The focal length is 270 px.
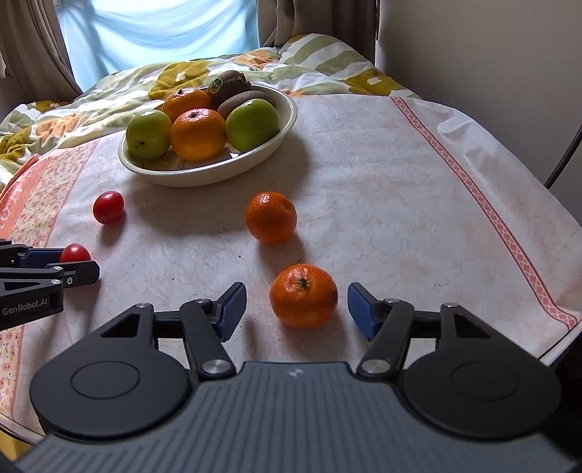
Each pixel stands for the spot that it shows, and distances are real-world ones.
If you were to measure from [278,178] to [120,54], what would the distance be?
1583 mm

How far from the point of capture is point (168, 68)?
87.7cm

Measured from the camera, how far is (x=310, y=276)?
148 mm

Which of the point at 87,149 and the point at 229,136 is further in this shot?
the point at 87,149

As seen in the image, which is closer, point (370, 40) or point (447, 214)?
point (447, 214)

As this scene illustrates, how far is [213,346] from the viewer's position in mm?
67

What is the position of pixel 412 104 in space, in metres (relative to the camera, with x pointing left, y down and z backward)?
(-0.172, -0.176, -0.341)

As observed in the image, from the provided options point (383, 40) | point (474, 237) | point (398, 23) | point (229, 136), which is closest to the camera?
point (474, 237)

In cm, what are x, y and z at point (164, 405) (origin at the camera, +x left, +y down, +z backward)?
(2.6, 3.6, -4.0)

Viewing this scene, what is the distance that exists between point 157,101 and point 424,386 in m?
1.003

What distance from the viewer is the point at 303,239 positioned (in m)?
0.201

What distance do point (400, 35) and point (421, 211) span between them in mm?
1175

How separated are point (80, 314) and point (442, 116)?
0.460 meters

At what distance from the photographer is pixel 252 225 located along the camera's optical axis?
0.186 meters

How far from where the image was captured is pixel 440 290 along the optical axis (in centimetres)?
16.9

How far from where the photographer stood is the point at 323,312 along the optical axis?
14.3 cm

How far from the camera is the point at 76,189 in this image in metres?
0.250

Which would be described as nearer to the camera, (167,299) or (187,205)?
(167,299)

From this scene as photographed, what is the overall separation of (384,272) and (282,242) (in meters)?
0.077

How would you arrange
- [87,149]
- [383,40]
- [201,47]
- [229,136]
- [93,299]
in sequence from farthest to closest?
[201,47] > [383,40] > [87,149] > [229,136] > [93,299]

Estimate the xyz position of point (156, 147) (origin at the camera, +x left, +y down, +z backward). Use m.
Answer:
(0.139, -0.079, -0.242)

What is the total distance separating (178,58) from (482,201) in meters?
1.567

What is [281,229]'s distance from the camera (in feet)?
0.602
